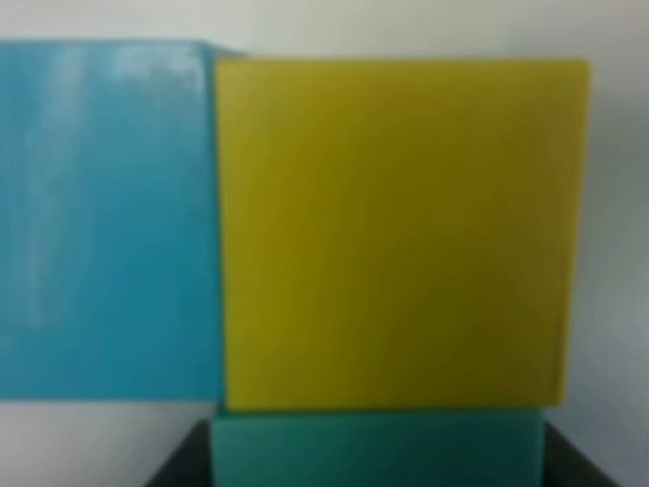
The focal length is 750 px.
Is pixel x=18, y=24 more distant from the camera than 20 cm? No
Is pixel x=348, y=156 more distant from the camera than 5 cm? Yes
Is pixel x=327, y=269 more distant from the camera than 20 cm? No
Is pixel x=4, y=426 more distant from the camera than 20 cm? No
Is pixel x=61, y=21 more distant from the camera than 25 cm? No
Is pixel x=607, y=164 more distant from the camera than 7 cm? Yes
